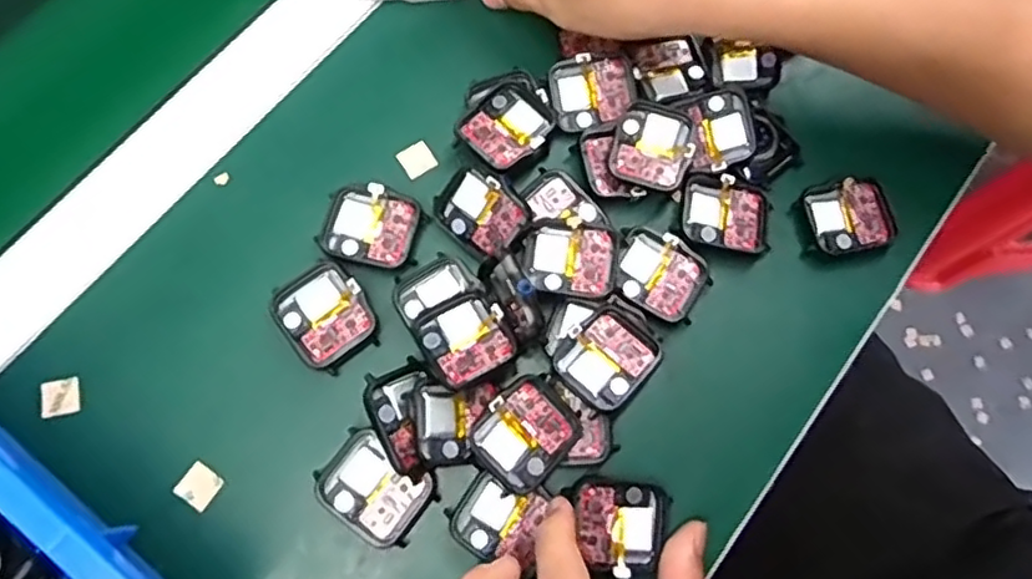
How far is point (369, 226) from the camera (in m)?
0.338
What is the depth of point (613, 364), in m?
0.315
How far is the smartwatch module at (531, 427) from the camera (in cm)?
30.9
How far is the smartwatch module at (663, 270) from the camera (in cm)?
34.0
